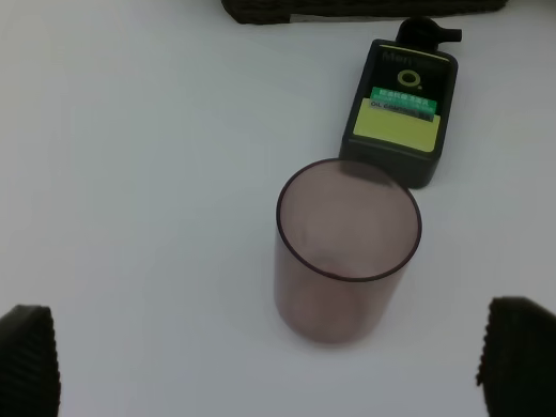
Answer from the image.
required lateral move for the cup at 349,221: right
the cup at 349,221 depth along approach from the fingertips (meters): 0.217
